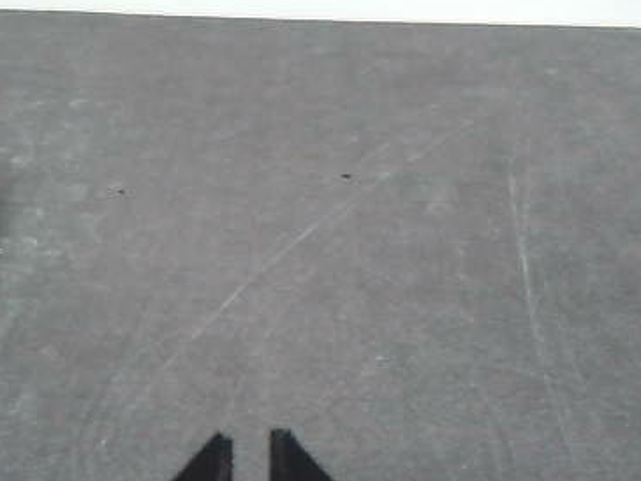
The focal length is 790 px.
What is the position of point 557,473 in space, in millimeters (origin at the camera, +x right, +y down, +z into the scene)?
(80, 80, 278)

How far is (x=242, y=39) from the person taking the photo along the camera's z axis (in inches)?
25.16

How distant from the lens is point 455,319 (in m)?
0.348

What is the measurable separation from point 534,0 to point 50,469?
590 millimetres

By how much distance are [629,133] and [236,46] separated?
0.290 metres

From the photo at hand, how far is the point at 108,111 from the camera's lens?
1.653 ft

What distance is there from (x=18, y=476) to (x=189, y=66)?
1.272 feet

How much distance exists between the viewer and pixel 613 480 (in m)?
0.278

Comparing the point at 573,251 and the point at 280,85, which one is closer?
the point at 573,251

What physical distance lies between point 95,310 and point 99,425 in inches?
2.67

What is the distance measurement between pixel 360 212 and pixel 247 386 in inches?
5.79

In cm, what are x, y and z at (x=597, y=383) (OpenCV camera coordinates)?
(10.8, 5.6, 32.0)

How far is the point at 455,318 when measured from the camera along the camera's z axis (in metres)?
0.349

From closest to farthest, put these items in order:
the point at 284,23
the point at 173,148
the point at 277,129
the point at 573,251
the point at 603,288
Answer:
the point at 603,288
the point at 573,251
the point at 173,148
the point at 277,129
the point at 284,23

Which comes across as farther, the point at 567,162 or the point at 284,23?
the point at 284,23

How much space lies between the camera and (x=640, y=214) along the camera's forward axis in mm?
441

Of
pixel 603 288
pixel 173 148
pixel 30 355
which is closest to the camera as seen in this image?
pixel 30 355

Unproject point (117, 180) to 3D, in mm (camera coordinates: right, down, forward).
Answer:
(-111, -33, 429)

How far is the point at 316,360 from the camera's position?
317 millimetres

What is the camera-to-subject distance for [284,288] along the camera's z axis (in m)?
0.356

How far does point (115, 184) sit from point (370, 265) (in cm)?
14.9

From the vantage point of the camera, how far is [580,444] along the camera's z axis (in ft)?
0.954
